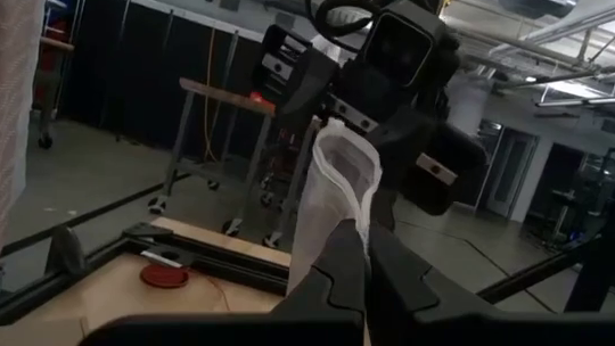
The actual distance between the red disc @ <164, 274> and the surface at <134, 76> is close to 169.0 inches.
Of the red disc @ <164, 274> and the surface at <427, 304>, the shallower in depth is the surface at <427, 304>.
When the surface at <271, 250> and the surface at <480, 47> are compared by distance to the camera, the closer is the surface at <271, 250>.
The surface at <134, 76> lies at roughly 166.8 inches from the camera.
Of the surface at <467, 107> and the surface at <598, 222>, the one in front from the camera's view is the surface at <598, 222>.
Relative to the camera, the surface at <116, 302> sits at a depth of 17.8 inches.
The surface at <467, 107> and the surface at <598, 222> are 196.6 inches apart.
